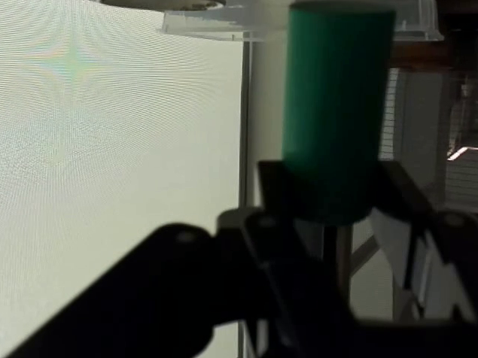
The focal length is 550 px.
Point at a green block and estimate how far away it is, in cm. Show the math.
Position in the image: (339, 100)
Endpoints: (321, 222), (343, 2)
Size in pixels = √((343 − 321)² + (222 − 2)²) = 221 px
True size ≈ 5.9 cm
Distance = focal length × true size ÷ size in pixels = 550 × 5.9 ÷ 221 = 14.7 cm
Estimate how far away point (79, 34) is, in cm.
80.8
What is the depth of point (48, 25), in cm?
76.2
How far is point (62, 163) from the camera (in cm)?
80.8
